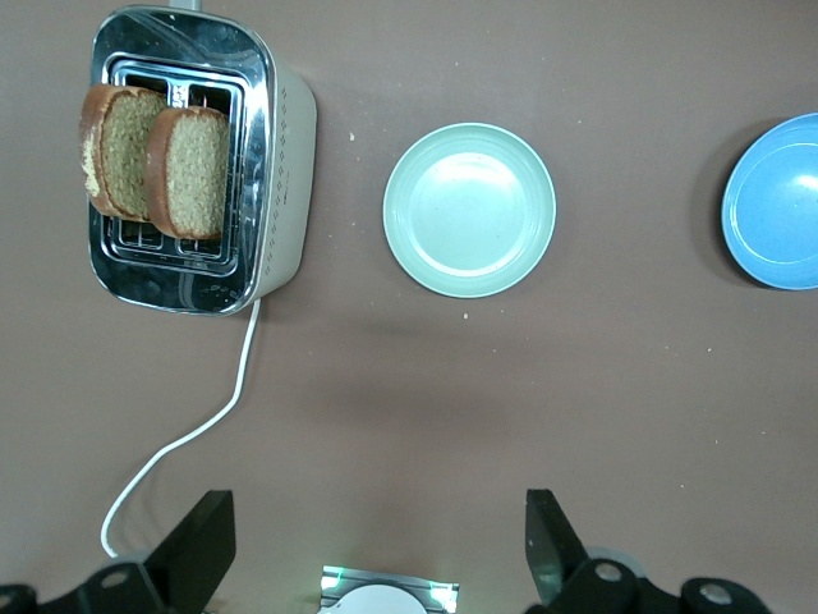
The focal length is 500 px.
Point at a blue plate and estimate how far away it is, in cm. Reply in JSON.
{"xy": [771, 195], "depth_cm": 56.6}
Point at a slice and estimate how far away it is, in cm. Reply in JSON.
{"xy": [185, 166], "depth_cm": 38.8}
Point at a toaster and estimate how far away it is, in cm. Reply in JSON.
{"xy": [194, 56], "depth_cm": 39.1}
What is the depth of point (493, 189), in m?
0.58
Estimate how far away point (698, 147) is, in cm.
56.9
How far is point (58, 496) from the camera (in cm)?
68.7
